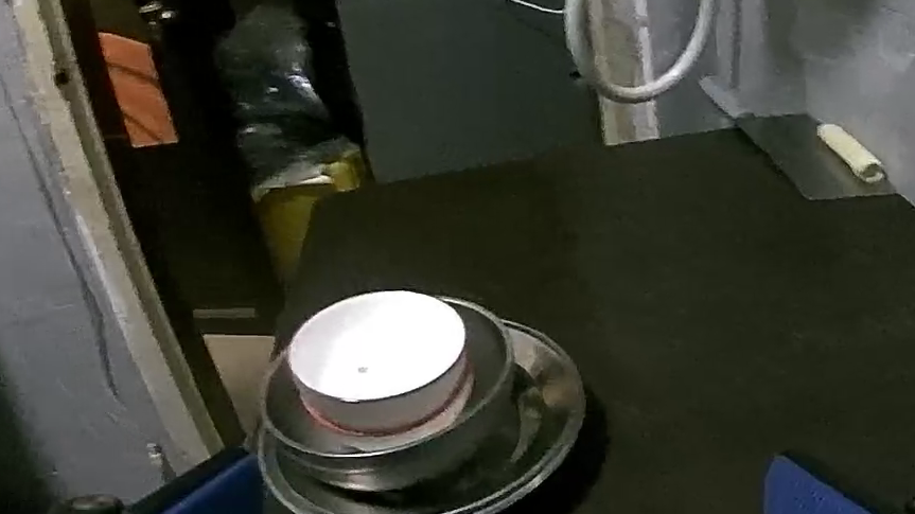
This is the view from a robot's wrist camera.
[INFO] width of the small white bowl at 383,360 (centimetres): 8
